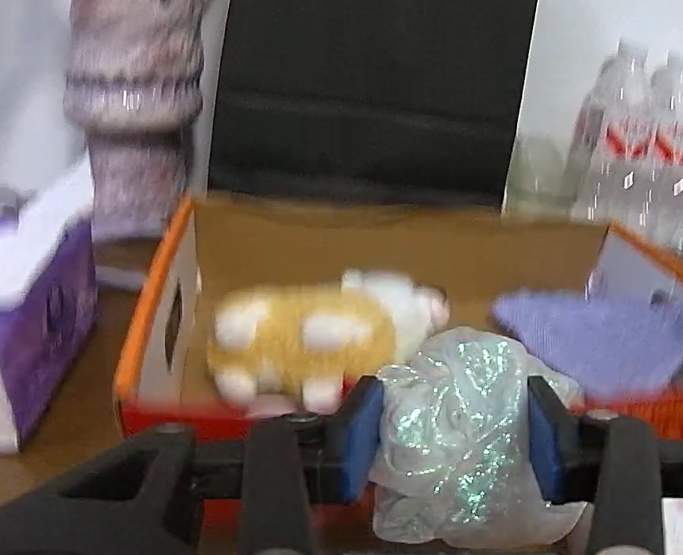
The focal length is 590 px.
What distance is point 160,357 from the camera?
0.266 meters

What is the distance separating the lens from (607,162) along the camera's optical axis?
0.548 meters

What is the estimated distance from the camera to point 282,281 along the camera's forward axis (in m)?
0.426

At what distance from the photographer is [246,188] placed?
0.492 metres

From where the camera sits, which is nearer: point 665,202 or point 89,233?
point 89,233

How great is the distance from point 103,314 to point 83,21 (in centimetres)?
24.6

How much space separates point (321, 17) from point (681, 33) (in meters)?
0.403

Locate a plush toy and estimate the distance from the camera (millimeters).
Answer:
(306, 339), 274 millimeters

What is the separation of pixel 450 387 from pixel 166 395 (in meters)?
0.173

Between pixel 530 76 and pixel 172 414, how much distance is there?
0.515m

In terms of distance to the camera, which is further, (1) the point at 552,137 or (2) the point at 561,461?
(1) the point at 552,137

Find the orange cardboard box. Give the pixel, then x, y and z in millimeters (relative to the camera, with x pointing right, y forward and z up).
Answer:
(156,331), at (-85, 259, -25)

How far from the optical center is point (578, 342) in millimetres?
372

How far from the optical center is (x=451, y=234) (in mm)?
423

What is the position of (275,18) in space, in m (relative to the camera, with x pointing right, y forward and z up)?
(-0.059, 0.443, 0.205)

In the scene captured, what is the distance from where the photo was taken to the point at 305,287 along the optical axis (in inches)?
16.91

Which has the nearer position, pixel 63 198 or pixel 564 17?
pixel 63 198

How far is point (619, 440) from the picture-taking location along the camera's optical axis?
0.088 metres

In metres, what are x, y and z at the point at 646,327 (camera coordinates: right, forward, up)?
(0.201, 0.357, -0.036)

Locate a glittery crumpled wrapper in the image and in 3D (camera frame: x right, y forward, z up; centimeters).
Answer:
(457, 426), at (2.6, 13.1, -3.4)
